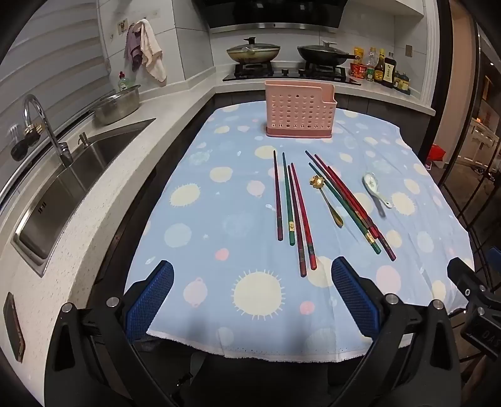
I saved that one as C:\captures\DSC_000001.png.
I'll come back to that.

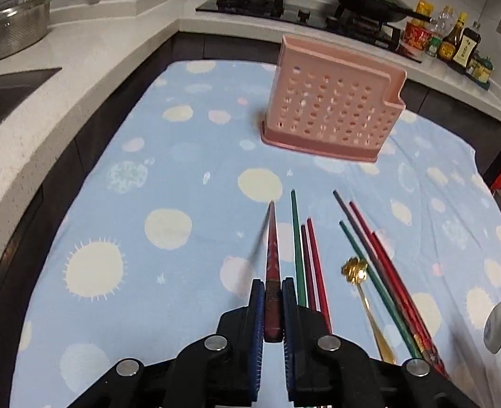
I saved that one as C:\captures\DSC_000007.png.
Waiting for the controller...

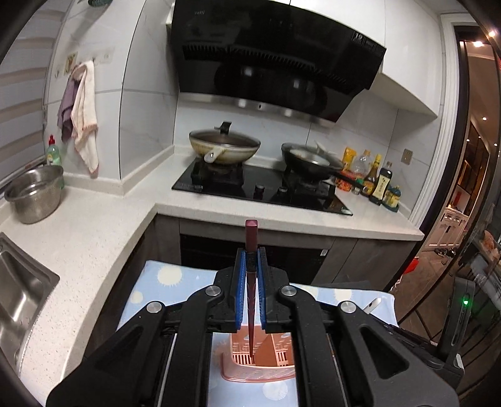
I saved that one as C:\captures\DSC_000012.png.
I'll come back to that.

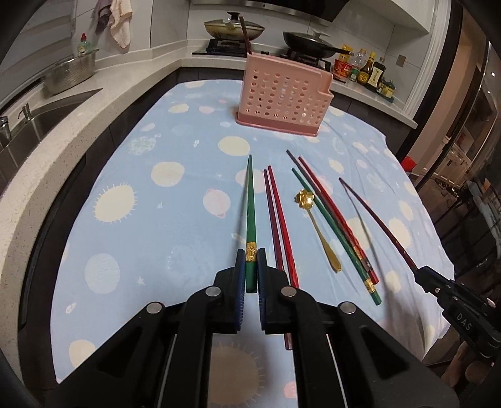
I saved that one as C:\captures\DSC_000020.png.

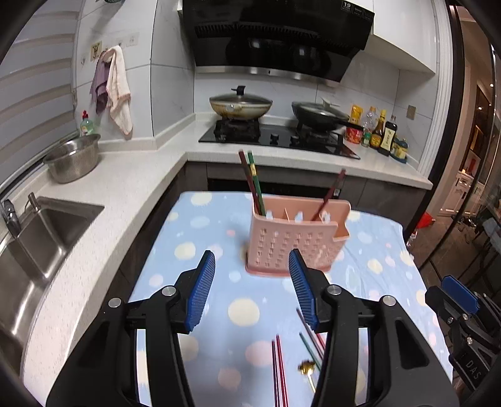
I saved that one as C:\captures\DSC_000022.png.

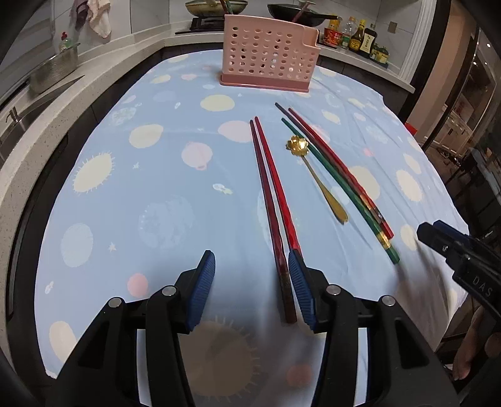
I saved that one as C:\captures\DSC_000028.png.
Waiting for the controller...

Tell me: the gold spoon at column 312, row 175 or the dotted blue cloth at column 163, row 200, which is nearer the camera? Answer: the dotted blue cloth
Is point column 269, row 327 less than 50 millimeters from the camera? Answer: no
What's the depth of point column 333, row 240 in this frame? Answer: 162 millimeters
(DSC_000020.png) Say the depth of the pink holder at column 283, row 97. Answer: 324 millimeters
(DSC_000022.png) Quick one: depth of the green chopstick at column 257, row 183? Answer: 308 millimeters
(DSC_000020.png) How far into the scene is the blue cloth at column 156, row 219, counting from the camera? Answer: 204 millimeters
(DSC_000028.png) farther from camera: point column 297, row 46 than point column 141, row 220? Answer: yes
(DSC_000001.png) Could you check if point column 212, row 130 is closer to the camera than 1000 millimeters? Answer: yes
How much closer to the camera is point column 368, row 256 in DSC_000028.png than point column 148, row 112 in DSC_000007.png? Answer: 252 millimeters
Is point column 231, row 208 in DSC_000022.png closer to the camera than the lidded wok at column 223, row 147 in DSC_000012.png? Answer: yes
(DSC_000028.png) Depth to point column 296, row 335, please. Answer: 114 millimeters
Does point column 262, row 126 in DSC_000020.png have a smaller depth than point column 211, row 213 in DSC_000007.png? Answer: no
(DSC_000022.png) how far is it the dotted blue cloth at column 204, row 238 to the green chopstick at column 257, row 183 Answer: 196 millimeters
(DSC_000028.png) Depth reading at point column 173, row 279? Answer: 129 millimeters
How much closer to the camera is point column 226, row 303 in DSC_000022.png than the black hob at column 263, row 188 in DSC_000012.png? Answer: 434 millimeters
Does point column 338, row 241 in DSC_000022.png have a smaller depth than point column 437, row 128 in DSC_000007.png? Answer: yes
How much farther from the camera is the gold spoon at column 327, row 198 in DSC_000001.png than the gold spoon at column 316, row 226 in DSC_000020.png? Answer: 92 millimeters
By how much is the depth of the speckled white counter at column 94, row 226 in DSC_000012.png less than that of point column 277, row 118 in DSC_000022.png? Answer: 762 millimeters
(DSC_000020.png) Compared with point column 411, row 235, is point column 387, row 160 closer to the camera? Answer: no
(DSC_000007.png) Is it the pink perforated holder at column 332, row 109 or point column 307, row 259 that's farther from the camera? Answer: the pink perforated holder at column 332, row 109
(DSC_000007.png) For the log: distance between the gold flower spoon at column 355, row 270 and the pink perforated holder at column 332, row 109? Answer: 208 millimeters
